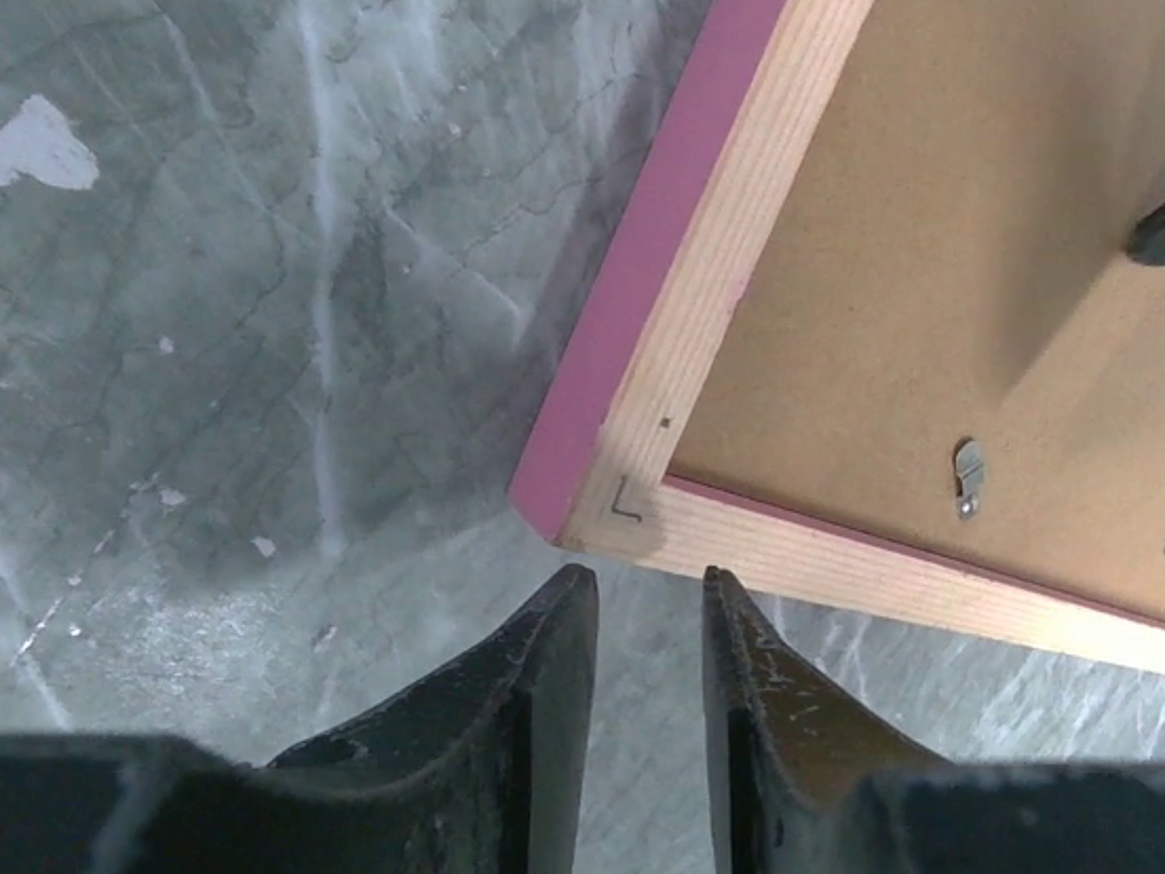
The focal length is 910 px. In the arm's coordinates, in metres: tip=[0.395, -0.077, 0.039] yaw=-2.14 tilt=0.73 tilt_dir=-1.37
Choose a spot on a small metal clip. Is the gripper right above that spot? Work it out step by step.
Small metal clip: at (967, 457)
Spot straight below the gripper: (616, 556)
Gap right in the image ≈ 0.100 m
Gap up in the image ≈ -0.006 m (measured in the arm's xy plane; from this camera angle, the point appears above the landing spot)
Image right, in the arm's axes = (cos(yaw), sin(yaw)) = (cos(-2.14), sin(-2.14)) = (-0.539, -0.842)
Image up, in the arm's axes = (-sin(yaw), cos(yaw)) = (0.842, -0.539)
Move = gap right × image right + gap up × image up = 0.100 × (-0.539, -0.842) + (-0.006) × (0.842, -0.539) = (-0.059, -0.081) m
Goal = tip + move = (0.395, -0.077) + (-0.059, -0.081) = (0.336, -0.158) m
Length of the move = √((-0.059)² + (-0.081)²) = 0.100 m
Lined up (within 0.02 m)? 0.100 ≥ 0.02, so no
